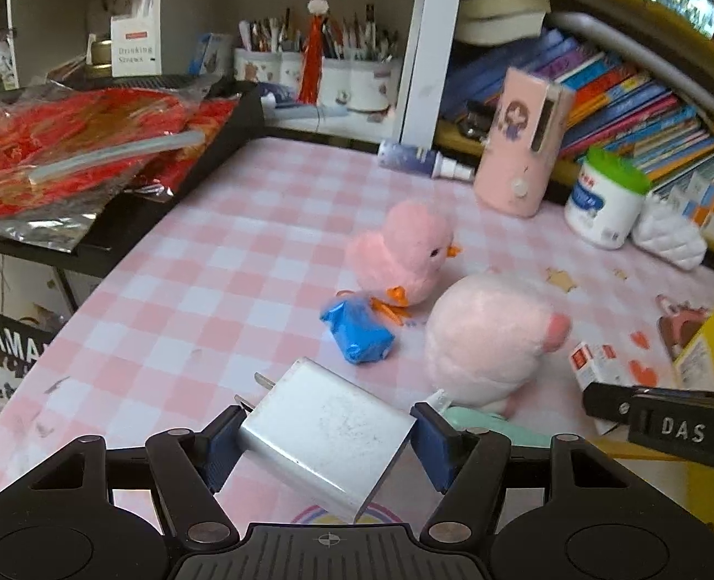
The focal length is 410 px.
**Question:** How far is the surface at (93, 178) from me, looking through this camera?
Options: 0.144 m | 0.295 m
**Answer:** 0.295 m

**Question:** Please report the distance between the lens and the surface at (233, 217).
Options: 0.898 m | 0.580 m | 0.374 m | 0.242 m
**Answer:** 0.374 m

**Question:** Please determine whether the surface at (84, 131) is closer to the camera than the surface at (1, 416).
Options: Yes | No
**Answer:** No

**Question:** Between the surface at (148, 346) and the surface at (589, 317), which is at greater depth?
Options: the surface at (589, 317) | the surface at (148, 346)
**Answer:** the surface at (589, 317)

